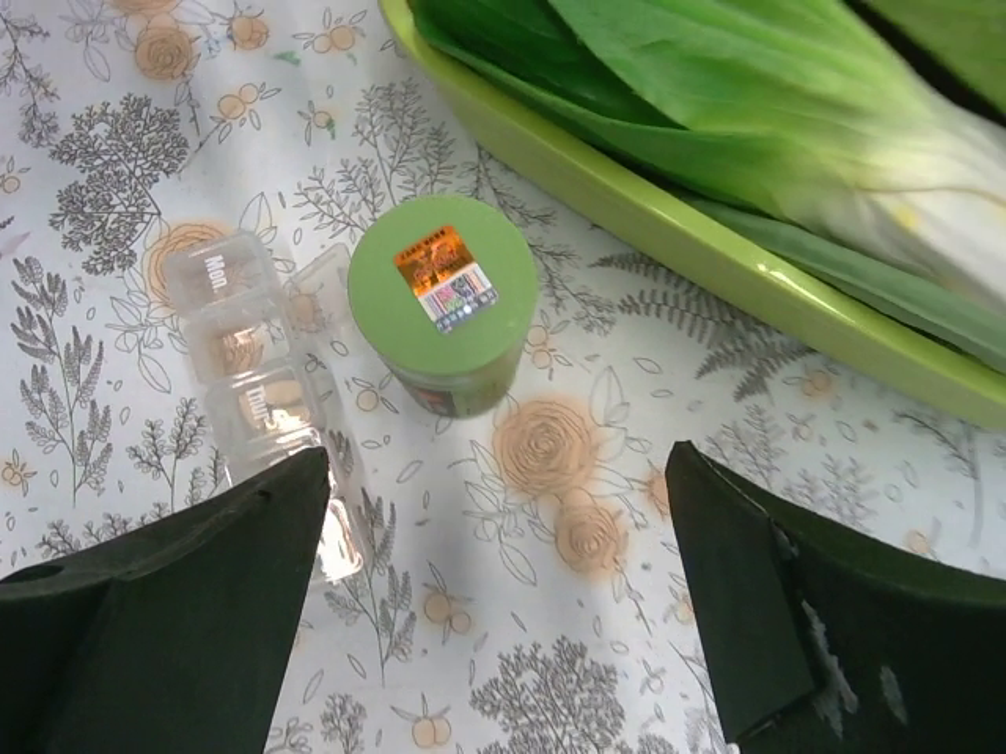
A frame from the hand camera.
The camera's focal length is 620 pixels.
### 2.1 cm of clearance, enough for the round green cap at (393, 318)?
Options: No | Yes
No

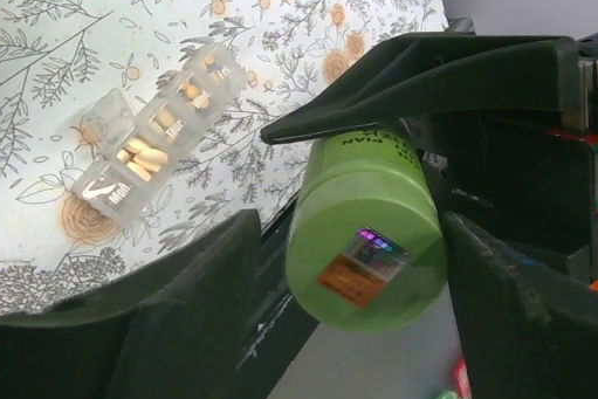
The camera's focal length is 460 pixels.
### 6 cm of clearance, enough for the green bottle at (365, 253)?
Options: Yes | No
Yes

